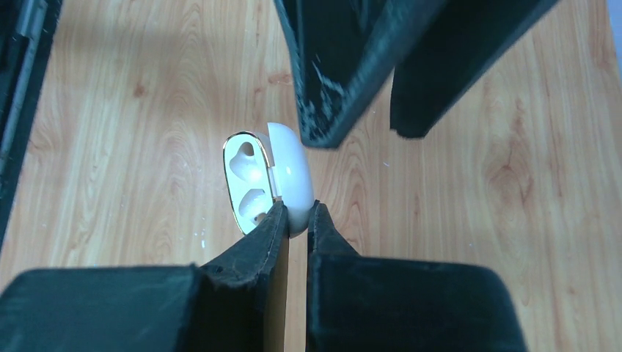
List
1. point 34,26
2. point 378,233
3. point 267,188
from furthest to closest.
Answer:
point 34,26 → point 378,233 → point 267,188

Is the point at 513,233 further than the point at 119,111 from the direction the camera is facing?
No

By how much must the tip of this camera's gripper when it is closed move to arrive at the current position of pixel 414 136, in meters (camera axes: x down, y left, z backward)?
(-0.033, -0.047, 0.026)

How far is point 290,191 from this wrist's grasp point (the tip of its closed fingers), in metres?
0.021

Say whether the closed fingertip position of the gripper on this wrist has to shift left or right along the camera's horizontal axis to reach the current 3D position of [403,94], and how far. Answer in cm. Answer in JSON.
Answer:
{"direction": "right", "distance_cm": 4.4}

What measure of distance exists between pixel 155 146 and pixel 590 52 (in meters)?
0.549

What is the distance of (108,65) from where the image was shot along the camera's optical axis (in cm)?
38.1

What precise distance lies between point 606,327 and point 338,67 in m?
0.431

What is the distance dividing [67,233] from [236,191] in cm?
29.6

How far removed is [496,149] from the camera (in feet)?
1.199

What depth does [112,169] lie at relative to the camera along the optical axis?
35.2 cm

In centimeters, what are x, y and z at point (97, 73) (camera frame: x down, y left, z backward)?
(-12.2, 25.5, -37.8)

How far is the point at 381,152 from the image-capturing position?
1.189ft

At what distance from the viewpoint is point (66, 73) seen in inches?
14.85

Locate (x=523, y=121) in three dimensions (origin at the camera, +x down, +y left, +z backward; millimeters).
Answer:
(-63, -258, -374)

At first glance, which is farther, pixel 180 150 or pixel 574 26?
pixel 574 26

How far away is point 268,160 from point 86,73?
14.45 inches

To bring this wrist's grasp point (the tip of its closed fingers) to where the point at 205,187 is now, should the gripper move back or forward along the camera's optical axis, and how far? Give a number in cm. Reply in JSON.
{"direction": "forward", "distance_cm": 20.1}

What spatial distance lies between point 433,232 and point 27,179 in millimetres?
454

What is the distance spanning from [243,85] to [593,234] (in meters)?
0.432

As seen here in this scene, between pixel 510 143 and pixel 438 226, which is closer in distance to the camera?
pixel 438 226

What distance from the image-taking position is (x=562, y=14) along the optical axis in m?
0.408

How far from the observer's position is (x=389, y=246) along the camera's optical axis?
33.9cm

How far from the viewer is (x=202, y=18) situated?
0.397 m

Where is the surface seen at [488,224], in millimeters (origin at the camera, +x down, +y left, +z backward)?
(56, -200, -346)

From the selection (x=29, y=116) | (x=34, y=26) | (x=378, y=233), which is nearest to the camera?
(x=378, y=233)

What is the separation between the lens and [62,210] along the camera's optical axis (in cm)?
34.2
